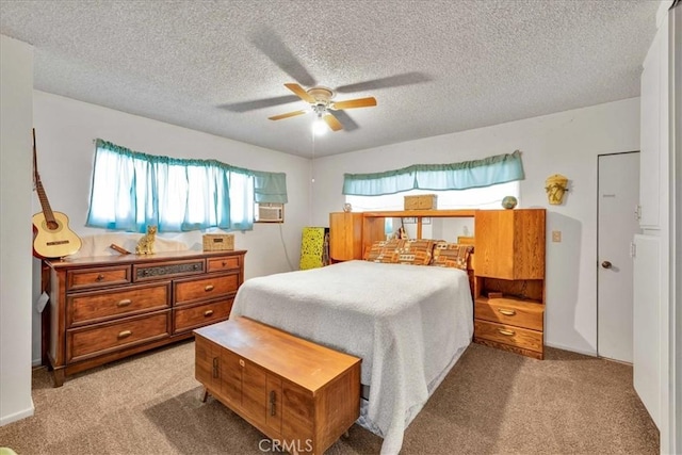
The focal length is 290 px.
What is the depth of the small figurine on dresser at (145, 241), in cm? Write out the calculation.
Endpoints: (148, 225), (143, 255)
Actual size ≈ 32.6 cm
Apparent size = √((148 − 143)² + (255 − 225)²) = 30 px
Distance = focal length × actual size ÷ apparent size = 290 × 32.6 ÷ 30 = 315.1 cm
